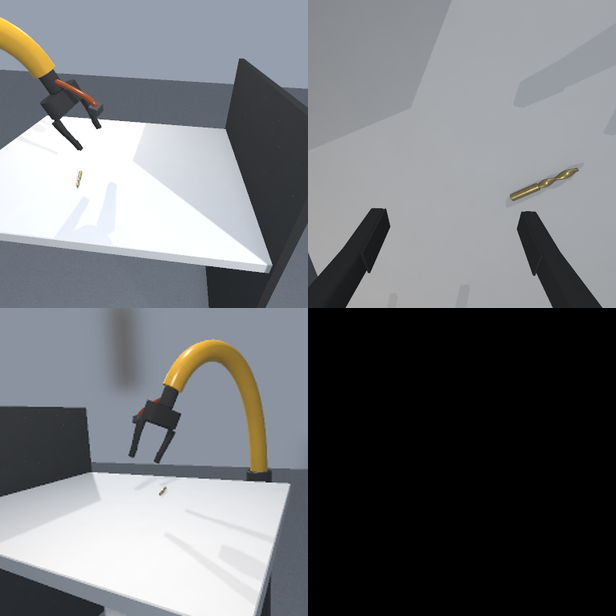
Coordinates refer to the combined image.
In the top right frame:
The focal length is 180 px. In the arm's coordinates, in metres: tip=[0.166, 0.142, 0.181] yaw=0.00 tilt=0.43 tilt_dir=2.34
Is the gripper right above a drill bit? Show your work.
Drill bit: pixel (542, 184)
Where the gripper would land: (483, 177)
Gap right in the image ~ 0.069 m
Gap up in the image ~ 0.000 m
Image right, in the arm's axes = (cos(yaw), sin(yaw)) = (cos(0.00), sin(0.00)) = (1.000, 0.000)
Image up, in the arm's axes = (-sin(yaw), cos(yaw)) = (0.000, 1.000)
Move = gap right * image right + gap up * image up = 0.069 * (1.000, 0.000) + 0.000 * (0.000, 1.000) = (0.069, 0.000) m
Goal = tip + move = (0.166, 0.142) + (0.069, 0.000) = (0.235, 0.142) m
Distance to move = sqrt(0.069**2 + 0.000**2) = 0.069 m
Lined up (within 0.02 m)? 0.069 >= 0.02, so no
